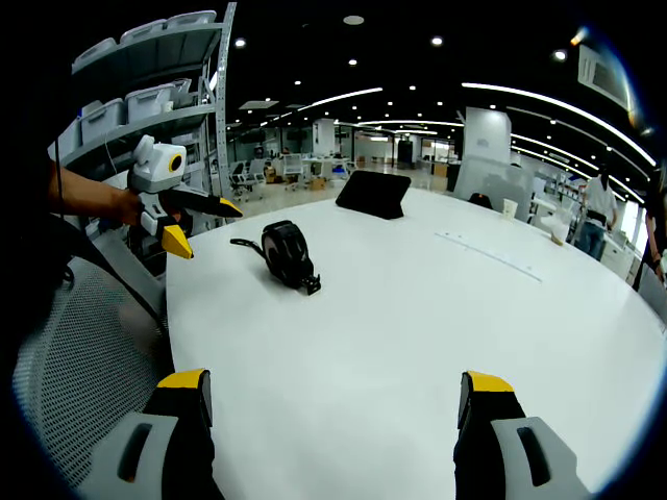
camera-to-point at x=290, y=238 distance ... 30.3 centimetres
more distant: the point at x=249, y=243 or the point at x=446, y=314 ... The point at x=249, y=243
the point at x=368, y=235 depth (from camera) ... 48.4 centimetres
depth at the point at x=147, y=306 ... 17.9 centimetres
